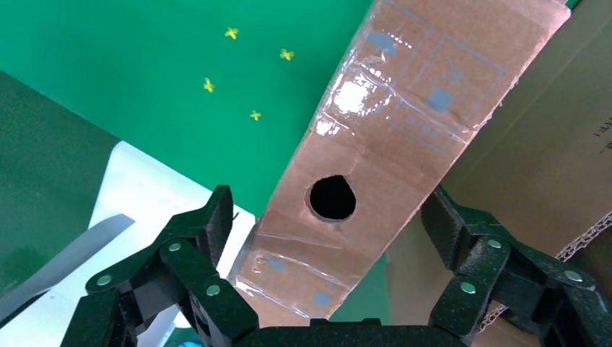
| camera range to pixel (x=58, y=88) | 16 inches |
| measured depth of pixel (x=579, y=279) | 3 inches |
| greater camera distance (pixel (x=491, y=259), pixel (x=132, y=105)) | Pixel (x=132, y=105) |
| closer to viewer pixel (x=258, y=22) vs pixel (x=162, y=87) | Pixel (x=258, y=22) |
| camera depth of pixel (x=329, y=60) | 13 inches |
